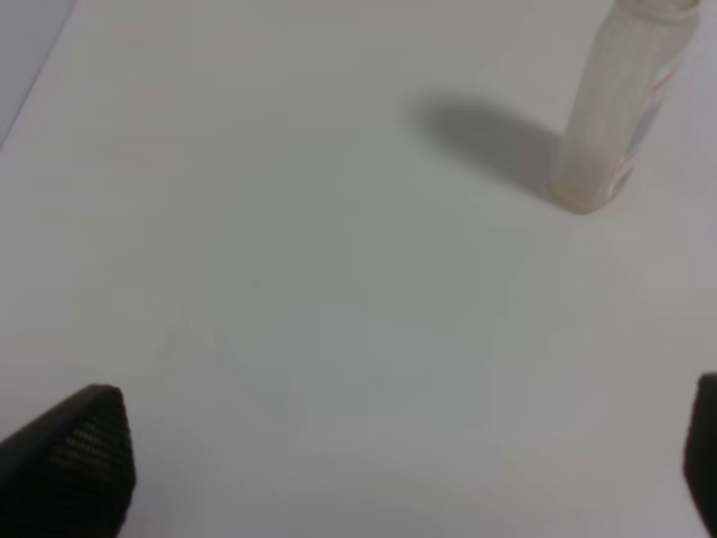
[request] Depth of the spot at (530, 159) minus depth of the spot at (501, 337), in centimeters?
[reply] 8.5 centimeters
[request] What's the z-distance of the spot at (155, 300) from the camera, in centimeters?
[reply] 41.4 centimeters
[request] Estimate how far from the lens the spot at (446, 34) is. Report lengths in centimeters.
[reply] 57.4 centimeters
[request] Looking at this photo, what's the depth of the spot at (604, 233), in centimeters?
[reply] 45.1 centimeters
